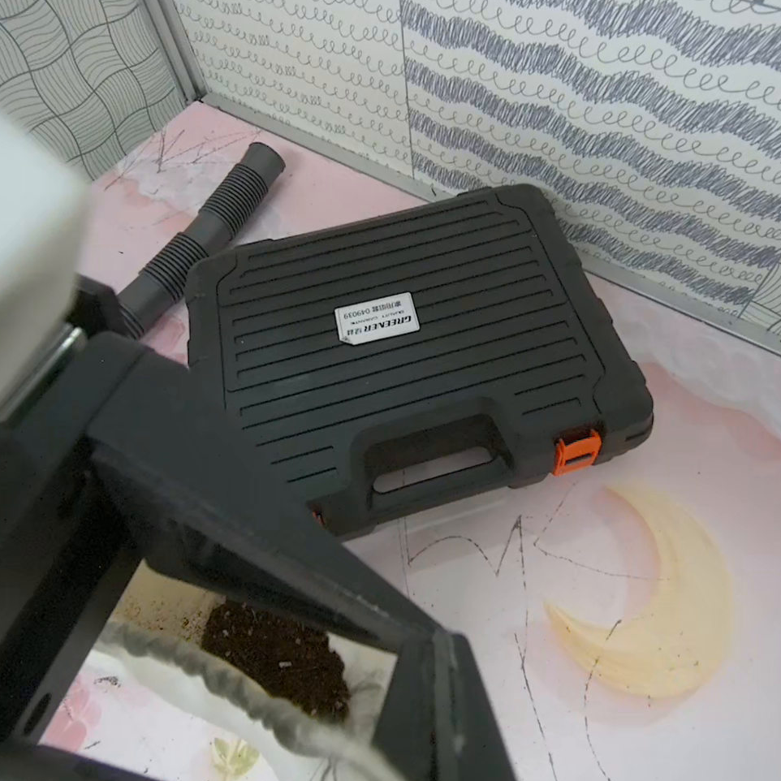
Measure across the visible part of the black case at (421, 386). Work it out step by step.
True size ≈ 26.5 cm
Opposite edges: (372, 220), (455, 498)
Size in the image = √((455 − 372)² + (498 − 220)²) = 290 px
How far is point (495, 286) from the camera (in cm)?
49.6
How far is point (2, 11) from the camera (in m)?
0.602
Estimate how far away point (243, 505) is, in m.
0.100
